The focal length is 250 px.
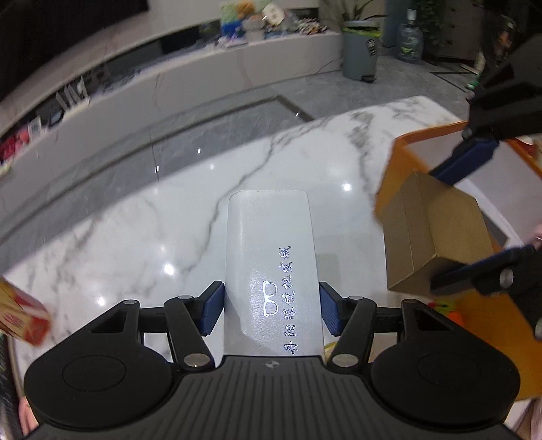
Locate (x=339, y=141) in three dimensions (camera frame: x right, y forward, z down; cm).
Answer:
(11.9, 40.9, -14.2)

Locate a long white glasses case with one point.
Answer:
[271, 267]

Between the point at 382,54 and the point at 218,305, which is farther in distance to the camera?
the point at 382,54

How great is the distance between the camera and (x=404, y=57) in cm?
162.2

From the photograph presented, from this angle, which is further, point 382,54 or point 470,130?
point 382,54

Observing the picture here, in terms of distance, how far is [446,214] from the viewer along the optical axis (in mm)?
113

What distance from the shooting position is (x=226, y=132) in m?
1.148

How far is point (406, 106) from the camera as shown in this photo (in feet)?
1.563

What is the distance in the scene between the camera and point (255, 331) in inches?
5.22

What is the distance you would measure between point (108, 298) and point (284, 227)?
0.258 meters

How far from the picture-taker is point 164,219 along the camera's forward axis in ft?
1.114

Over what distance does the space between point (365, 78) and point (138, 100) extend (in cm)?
141.1

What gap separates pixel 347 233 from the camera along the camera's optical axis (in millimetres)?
301

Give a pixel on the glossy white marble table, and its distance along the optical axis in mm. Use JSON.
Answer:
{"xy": [129, 244], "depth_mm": 318}

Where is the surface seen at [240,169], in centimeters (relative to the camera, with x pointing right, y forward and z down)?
(-4.8, 38.6, -8.5)

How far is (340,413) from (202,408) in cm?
2.8

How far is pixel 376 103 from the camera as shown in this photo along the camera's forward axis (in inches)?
48.02

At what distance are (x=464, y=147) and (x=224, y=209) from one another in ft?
0.958

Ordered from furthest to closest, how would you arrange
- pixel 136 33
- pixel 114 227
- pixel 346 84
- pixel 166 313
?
pixel 346 84, pixel 136 33, pixel 114 227, pixel 166 313

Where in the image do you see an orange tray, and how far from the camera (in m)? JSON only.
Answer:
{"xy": [390, 183], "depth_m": 0.257}
